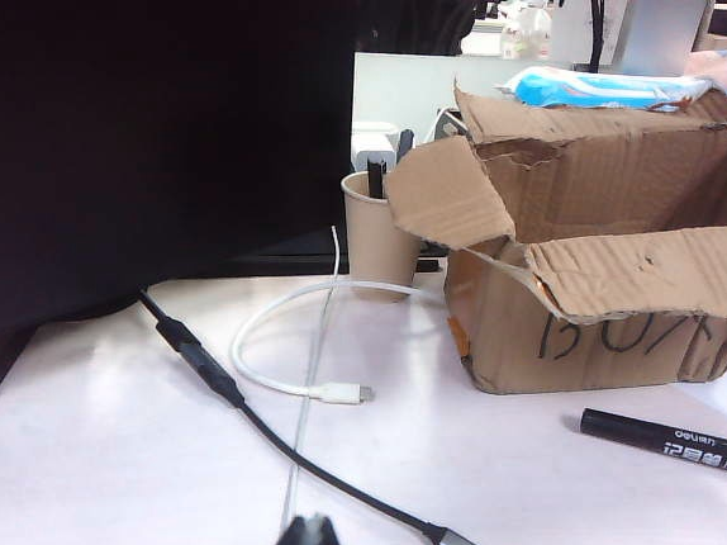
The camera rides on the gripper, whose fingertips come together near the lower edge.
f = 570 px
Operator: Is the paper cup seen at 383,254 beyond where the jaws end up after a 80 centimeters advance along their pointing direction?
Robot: nope
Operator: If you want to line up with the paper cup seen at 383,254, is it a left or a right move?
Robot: right
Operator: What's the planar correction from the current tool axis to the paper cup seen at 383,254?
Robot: 1.6 centimeters right, 10.5 centimeters down
